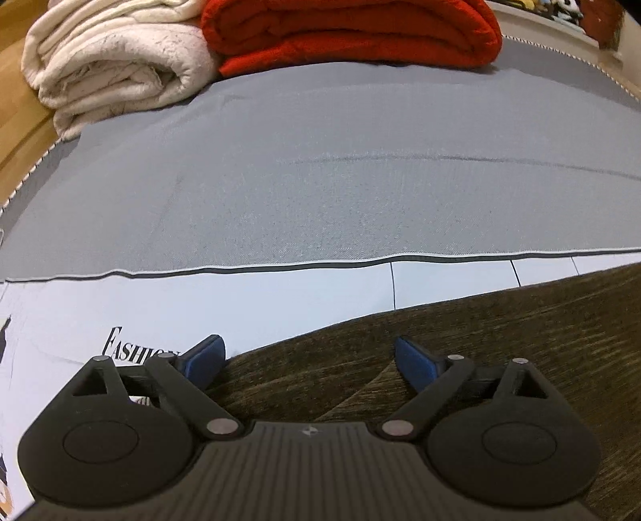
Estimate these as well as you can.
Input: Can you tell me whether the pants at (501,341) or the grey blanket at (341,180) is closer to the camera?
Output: The pants.
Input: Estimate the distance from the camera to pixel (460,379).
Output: 3.2 in.
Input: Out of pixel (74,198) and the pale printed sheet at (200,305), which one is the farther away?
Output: Pixel (74,198).
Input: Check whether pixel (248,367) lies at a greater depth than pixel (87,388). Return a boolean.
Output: True
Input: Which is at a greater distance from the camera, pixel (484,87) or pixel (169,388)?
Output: Pixel (484,87).
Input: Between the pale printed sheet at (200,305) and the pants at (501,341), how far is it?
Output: 8.0 in.
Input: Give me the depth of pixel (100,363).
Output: 3.3 in.
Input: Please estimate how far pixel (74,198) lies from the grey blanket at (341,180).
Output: 16.6 in.
